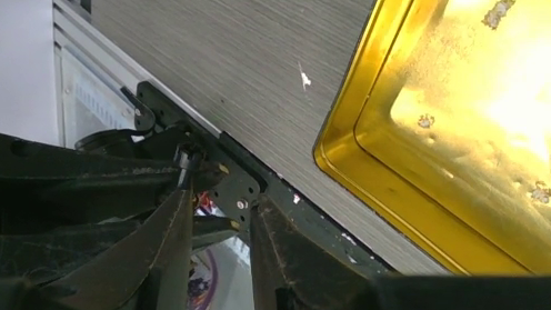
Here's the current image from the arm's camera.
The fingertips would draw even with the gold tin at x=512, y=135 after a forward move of 10cm.
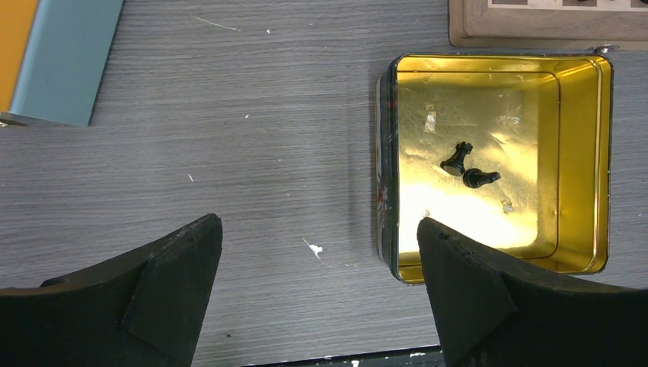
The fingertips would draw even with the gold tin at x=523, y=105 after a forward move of 16cm.
